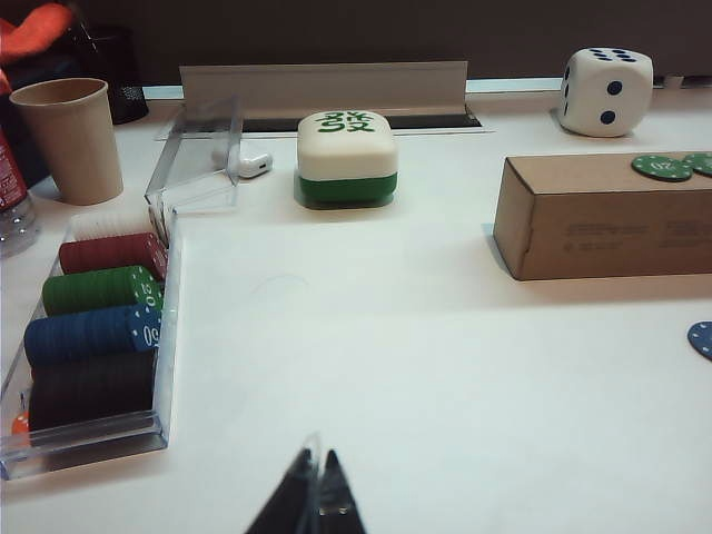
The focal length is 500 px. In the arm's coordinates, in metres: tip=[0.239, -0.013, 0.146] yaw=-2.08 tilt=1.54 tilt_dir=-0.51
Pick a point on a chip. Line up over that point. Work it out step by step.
Chip: pixel (659, 167)
Where the gripper would land: below the image
Gap right in the image ≈ 0.206 m
Gap up in the image ≈ 0.277 m
Image right, in the arm's axes = (cos(yaw), sin(yaw)) = (cos(-2.08), sin(-2.08)) = (-0.487, -0.873)
Image up, in the arm's axes = (-sin(yaw), cos(yaw)) = (0.873, -0.487)
Move = gap right × image right + gap up × image up = 0.206 × (-0.487, -0.873) + 0.277 × (0.873, -0.487) = (0.141, -0.315) m
Goal = tip + move = (0.239, -0.013) + (0.141, -0.315) = (0.380, -0.328) m
Distance to move = √(0.141² + (-0.315)²) = 0.345 m
Lined up before moving (within 0.02 m)? 0.345 ≥ 0.02, so no
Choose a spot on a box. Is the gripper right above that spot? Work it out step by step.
Box: pixel (576, 216)
Where the gripper would land: below the image
Gap right in the image ≈ 0.143 m
Gap up in the image ≈ 0.244 m
Image right, in the arm's axes = (cos(yaw), sin(yaw)) = (cos(-2.08), sin(-2.08)) = (-0.487, -0.873)
Image up, in the arm's axes = (-sin(yaw), cos(yaw)) = (0.873, -0.487)
Move = gap right × image right + gap up × image up = 0.143 × (-0.487, -0.873) + 0.244 × (0.873, -0.487) = (0.143, -0.244) m
Goal = tip + move = (0.239, -0.013) + (0.143, -0.244) = (0.382, -0.257) m
Distance to move = √(0.143² + (-0.244)²) = 0.283 m
Lined up (within 0.02 m)? 0.283 ≥ 0.02, so no
